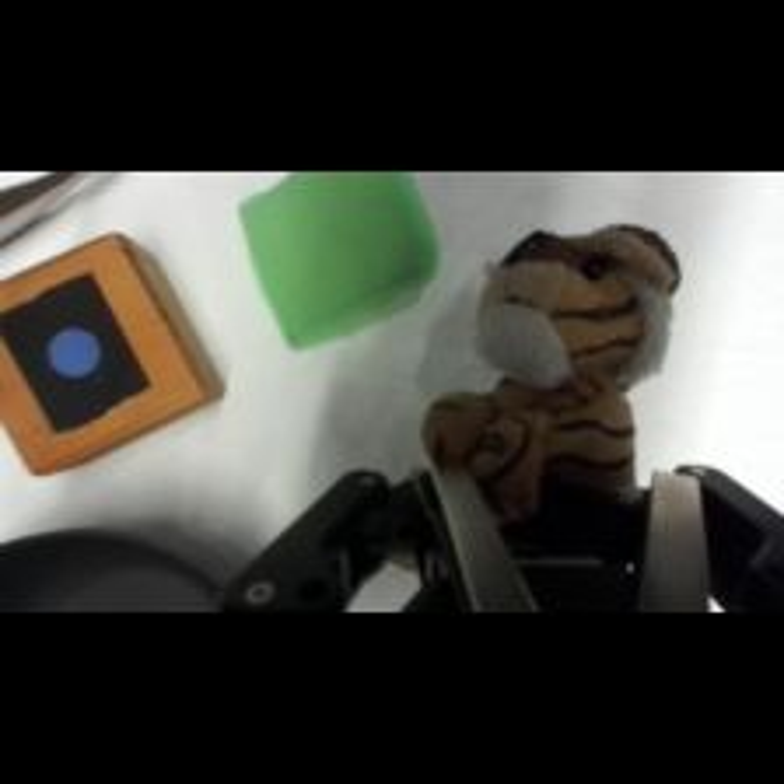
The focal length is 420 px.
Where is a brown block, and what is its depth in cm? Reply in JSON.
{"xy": [176, 376], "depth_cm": 19.8}
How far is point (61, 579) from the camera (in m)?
0.211
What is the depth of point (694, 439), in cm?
26.8
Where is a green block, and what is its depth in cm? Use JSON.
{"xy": [334, 253], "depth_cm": 20.2}
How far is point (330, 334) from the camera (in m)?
0.222
